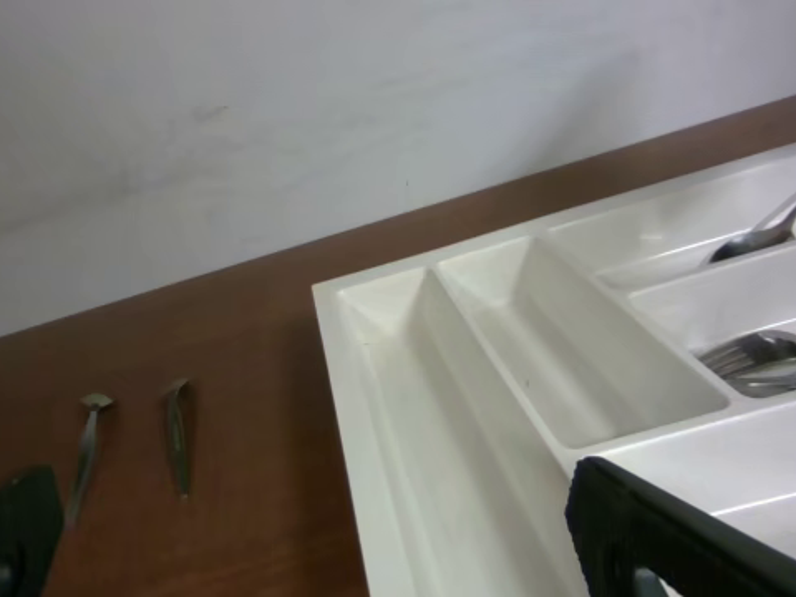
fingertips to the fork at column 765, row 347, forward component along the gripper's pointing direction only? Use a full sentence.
Looking down the gripper's axis, the fingertips are behind the fork at column 765, row 347 by 186 mm.
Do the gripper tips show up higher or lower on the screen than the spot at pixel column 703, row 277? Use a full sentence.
In the shot, the gripper tips appear lower than the spot at pixel column 703, row 277.
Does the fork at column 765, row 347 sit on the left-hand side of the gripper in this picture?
nope
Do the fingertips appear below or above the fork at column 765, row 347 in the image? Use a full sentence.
In the image, the fingertips are below the fork at column 765, row 347.
